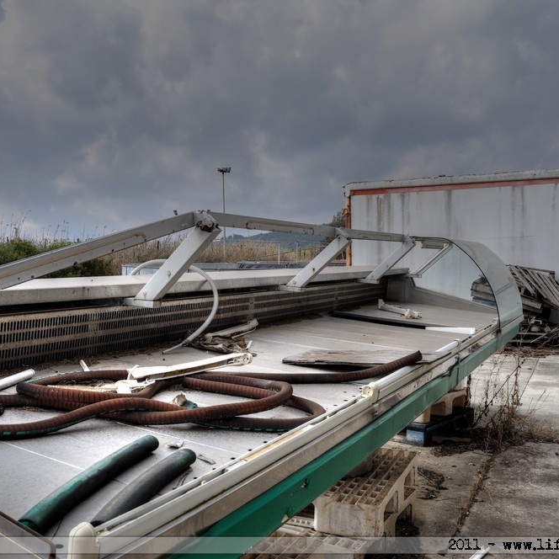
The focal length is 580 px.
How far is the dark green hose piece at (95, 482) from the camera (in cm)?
126.5
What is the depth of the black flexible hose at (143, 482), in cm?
127.0
